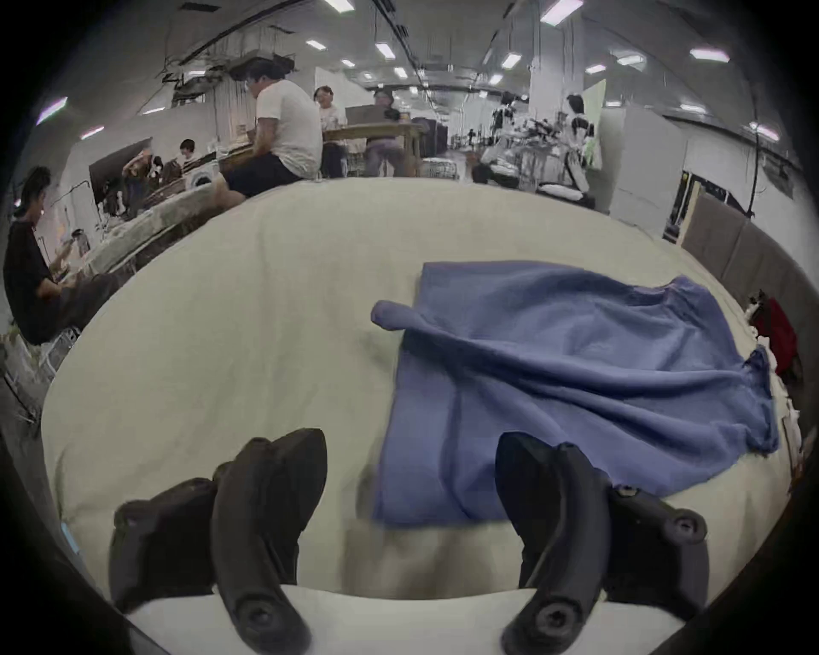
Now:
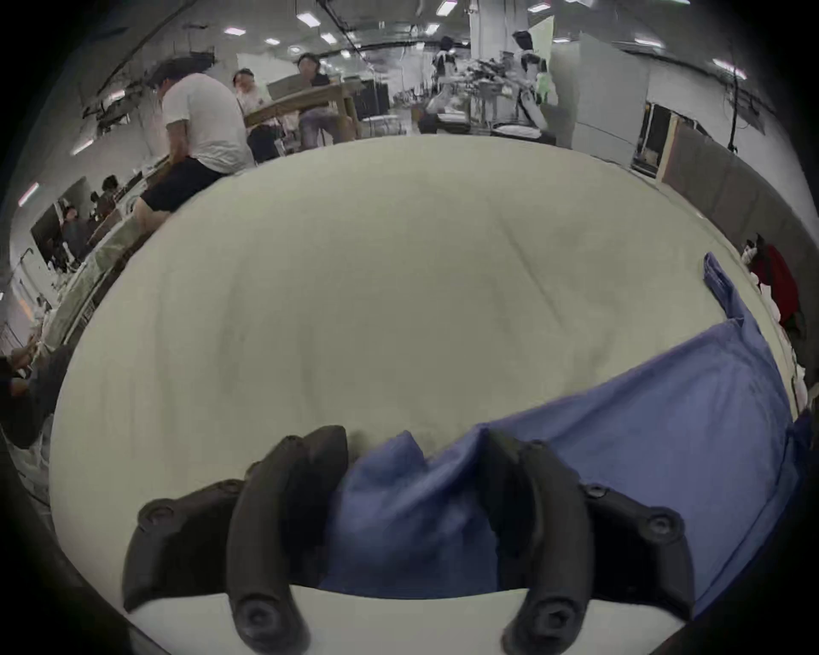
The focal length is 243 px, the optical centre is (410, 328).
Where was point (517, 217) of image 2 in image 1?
[537, 253]
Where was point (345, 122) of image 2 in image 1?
[409, 159]
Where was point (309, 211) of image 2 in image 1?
[399, 224]
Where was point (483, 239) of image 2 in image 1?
[512, 260]
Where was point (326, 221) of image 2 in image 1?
[413, 232]
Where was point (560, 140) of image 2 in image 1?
[599, 203]
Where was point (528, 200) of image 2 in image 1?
[548, 245]
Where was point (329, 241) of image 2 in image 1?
[417, 243]
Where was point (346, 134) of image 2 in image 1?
[407, 170]
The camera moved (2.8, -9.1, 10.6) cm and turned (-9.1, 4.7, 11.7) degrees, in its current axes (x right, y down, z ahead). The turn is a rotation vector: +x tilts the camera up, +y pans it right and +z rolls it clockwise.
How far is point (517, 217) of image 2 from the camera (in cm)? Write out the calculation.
In image 1: (537, 253)
Lens distortion: too large to triangulate
Depth by eye ≈ 21.7 cm
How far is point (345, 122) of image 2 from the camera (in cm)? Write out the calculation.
In image 1: (409, 159)
Lens distortion: too large to triangulate
Depth by eye ≈ 141.9 cm
